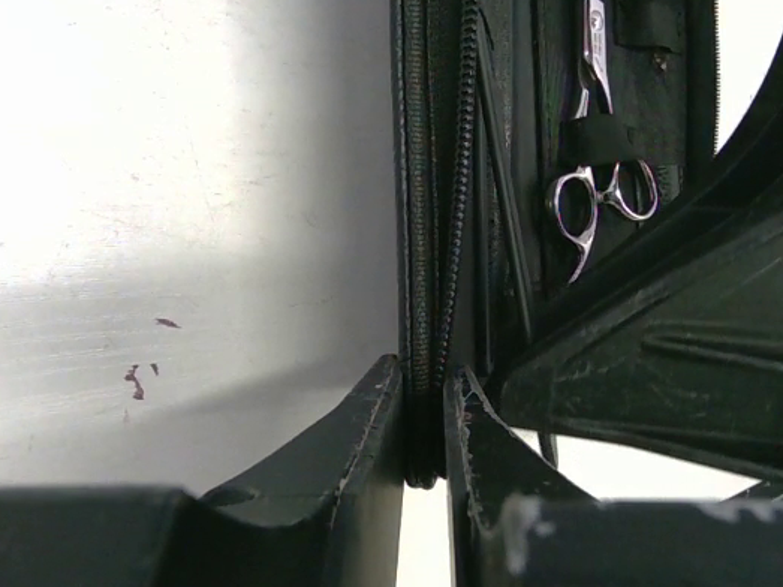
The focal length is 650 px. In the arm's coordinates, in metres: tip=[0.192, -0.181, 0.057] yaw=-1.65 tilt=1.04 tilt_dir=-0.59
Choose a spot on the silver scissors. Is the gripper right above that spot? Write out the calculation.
Silver scissors: at (593, 78)
Where the gripper would land: (327, 354)
Error right in the picture ≈ 0.098 m
Error up in the picture ≈ 0.093 m
Picture right, in the arm's axes = (cos(yaw), sin(yaw)) = (cos(-1.65), sin(-1.65)) = (-0.079, -0.997)
Picture up, in the arm's axes = (-sin(yaw), cos(yaw)) = (0.997, -0.079)
Move = error right × picture right + error up × picture up = 0.098 × (-0.079, -0.997) + 0.093 × (0.997, -0.079) = (0.085, -0.105) m
New position = tip + move = (0.192, -0.181) + (0.085, -0.105) = (0.277, -0.286) m
Distance to move = √(0.085² + (-0.105)²) = 0.135 m
Lined up (within 0.02 m)? 0.135 ≥ 0.02, so no
